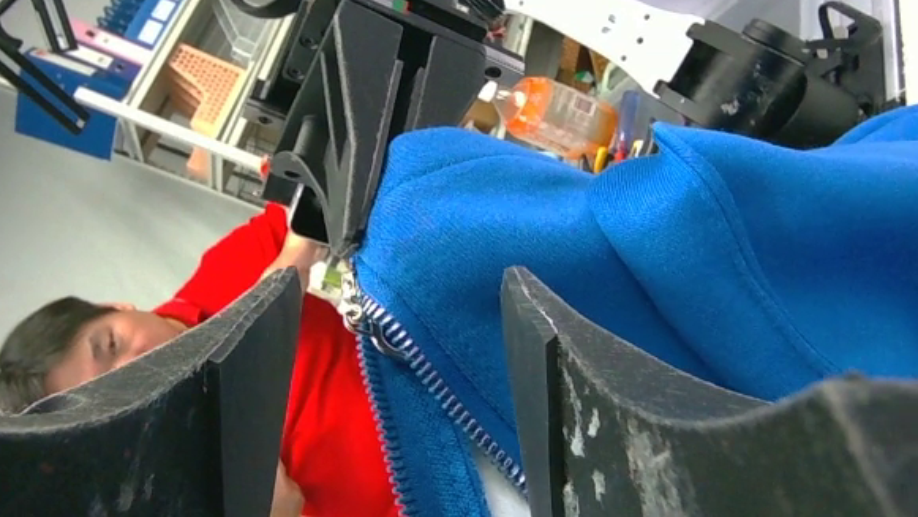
From the fingertips, the distance to the zipper located at x=364, y=316 comes to 1.3 cm.
